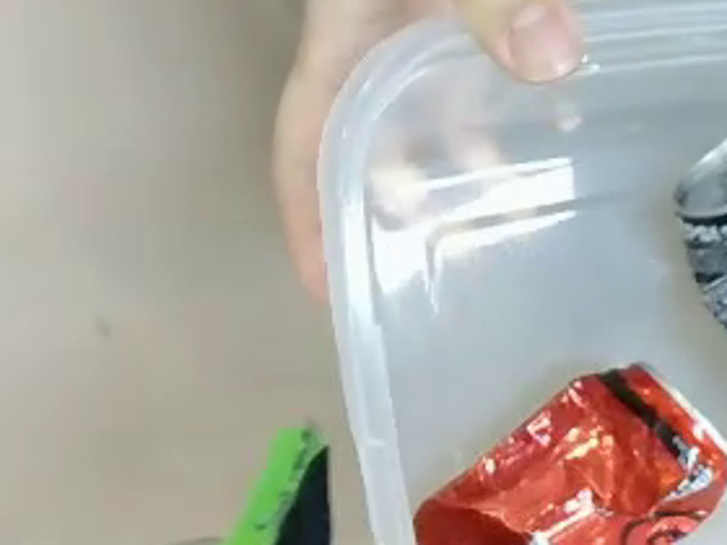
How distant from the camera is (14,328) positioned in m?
0.372

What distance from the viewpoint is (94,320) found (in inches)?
14.94

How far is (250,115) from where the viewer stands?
397mm

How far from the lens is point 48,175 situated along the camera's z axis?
37.8cm

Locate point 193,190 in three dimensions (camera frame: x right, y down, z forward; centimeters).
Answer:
(-7.2, -3.4, 39.1)

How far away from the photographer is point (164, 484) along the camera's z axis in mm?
382

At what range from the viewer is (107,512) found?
1.235 feet

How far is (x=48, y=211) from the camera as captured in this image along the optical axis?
37.8 centimetres

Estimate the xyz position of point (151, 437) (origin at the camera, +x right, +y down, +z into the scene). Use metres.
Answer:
(-0.089, 0.068, 0.382)

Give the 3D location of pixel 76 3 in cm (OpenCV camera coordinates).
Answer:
(-12.6, -11.3, 38.3)

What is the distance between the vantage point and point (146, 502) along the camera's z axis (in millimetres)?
380

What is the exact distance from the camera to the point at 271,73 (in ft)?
1.312
